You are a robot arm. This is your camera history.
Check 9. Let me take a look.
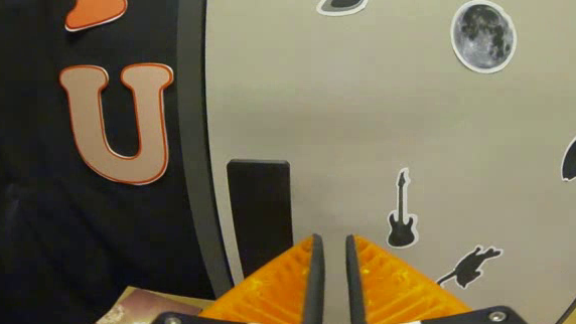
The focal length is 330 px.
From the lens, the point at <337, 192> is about 0.180 m away.
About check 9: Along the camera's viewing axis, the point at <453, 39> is 0.146 m out.
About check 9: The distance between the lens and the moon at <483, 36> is 0.143 m.
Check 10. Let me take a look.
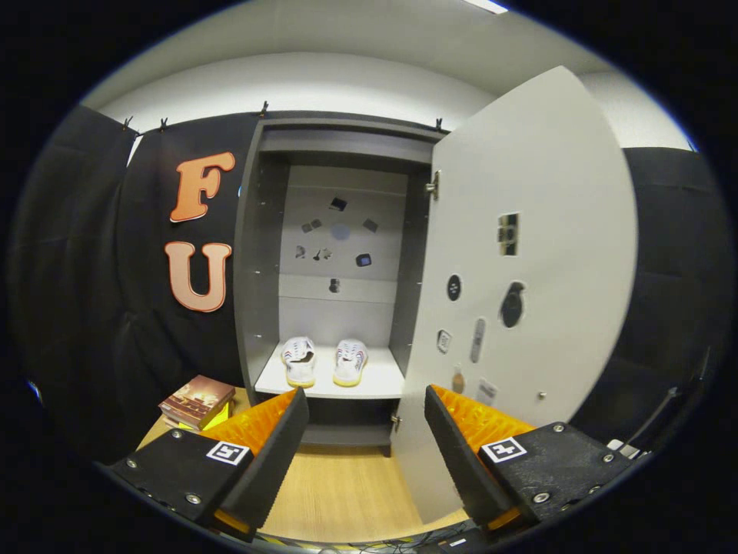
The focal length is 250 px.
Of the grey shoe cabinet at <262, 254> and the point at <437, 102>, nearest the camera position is the grey shoe cabinet at <262, 254>.
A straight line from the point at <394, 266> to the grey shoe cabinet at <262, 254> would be 0.375 m long.
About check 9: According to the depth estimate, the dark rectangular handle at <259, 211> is 0.187 m from the camera.
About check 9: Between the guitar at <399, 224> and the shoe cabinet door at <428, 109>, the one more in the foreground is the shoe cabinet door.
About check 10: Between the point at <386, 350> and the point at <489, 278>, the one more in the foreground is the point at <489, 278>.
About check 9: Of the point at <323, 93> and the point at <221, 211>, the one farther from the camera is the point at <221, 211>.
